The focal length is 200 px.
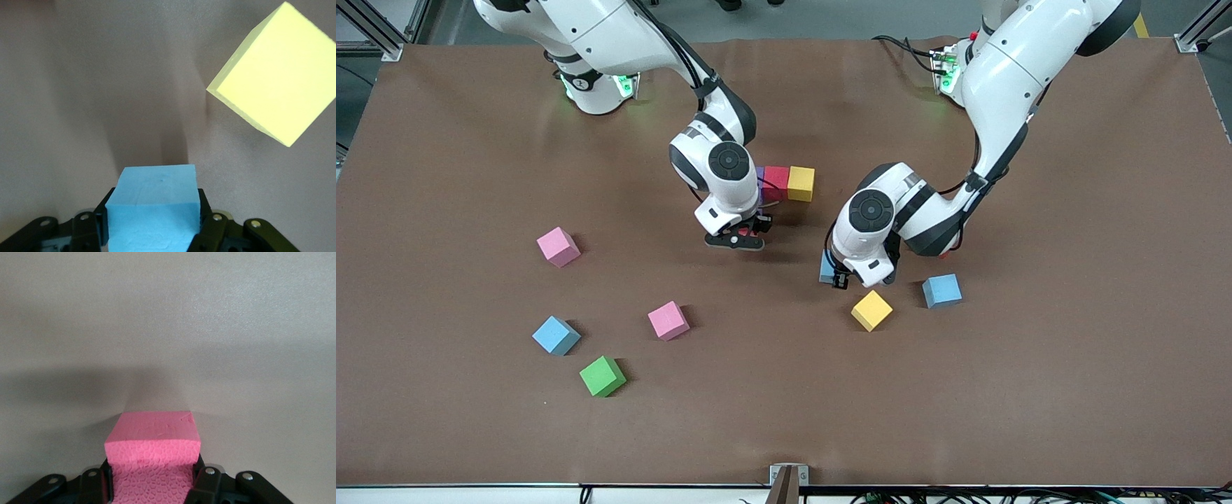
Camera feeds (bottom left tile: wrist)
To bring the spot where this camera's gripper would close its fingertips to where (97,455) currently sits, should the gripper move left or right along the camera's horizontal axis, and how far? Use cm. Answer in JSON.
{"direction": "left", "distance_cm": 5.5}

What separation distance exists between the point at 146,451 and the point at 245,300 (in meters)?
0.14

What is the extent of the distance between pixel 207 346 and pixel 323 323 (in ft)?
0.33

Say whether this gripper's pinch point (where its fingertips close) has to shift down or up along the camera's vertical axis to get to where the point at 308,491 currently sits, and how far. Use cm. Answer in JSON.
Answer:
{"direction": "down", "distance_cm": 5.2}

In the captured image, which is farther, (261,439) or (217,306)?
(261,439)

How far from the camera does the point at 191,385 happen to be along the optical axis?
0.18 meters

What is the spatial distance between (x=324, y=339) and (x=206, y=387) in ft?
0.36

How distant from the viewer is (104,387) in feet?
0.57

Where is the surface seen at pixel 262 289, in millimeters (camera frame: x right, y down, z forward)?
(77, -73, 166)

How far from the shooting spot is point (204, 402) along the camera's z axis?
0.590 ft

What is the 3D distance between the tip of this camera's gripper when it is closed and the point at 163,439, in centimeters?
4.8

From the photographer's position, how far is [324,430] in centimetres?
18.9

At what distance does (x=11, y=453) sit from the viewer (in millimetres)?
181

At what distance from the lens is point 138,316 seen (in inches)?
6.52

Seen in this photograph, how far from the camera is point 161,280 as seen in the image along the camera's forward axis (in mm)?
162

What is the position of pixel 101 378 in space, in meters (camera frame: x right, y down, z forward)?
(-0.058, -0.001, 0.173)

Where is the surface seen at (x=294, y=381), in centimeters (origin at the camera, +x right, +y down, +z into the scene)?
(11.2, 0.2, 18.0)

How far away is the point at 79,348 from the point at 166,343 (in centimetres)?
7.2

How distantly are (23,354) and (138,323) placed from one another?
9.9cm

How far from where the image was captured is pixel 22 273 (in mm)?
157

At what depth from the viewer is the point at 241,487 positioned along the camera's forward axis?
4.07 inches

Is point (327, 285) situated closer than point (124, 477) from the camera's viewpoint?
No

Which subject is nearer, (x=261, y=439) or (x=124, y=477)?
(x=124, y=477)

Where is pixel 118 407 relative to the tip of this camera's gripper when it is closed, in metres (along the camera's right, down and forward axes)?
(-0.034, -0.035, 0.014)

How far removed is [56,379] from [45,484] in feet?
0.30
